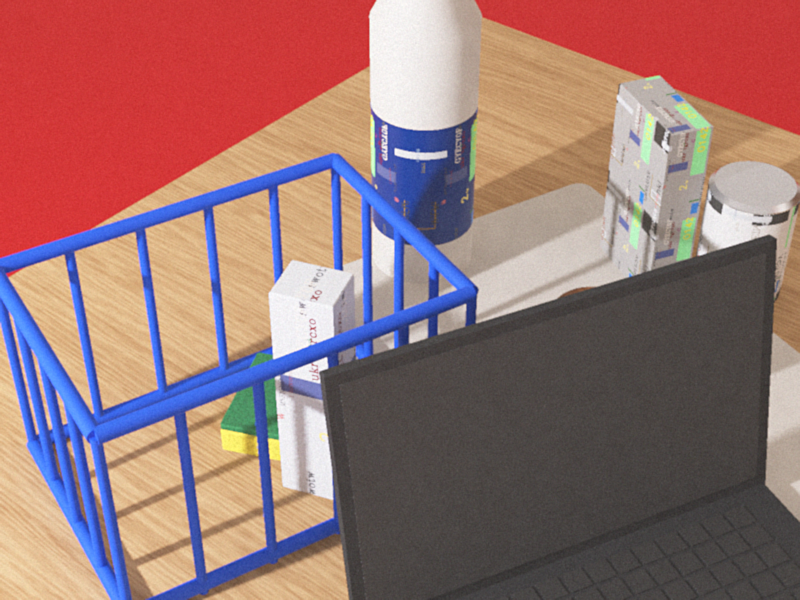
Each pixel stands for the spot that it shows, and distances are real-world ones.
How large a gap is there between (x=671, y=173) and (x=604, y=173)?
237 millimetres

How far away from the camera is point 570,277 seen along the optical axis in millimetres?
1199

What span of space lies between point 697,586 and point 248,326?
432 mm

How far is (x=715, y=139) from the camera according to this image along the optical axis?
137.5cm

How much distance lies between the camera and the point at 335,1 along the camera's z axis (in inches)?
137.78

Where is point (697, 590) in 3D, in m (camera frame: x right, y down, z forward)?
(0.198, 0.193, 0.914)

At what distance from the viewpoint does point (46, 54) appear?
328.1cm

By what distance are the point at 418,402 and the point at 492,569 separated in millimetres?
151

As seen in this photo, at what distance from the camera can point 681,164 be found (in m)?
1.09

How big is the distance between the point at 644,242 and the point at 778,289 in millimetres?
121

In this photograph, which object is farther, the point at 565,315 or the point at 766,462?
the point at 766,462

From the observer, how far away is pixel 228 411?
1.03 m

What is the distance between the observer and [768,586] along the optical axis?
917 millimetres

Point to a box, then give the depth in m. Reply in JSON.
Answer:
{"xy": [654, 177], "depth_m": 1.107}

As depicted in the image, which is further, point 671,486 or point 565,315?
point 671,486

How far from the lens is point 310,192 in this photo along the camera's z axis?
130.1 centimetres

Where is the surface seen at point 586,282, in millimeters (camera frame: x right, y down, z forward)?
(162, -15, 1193)
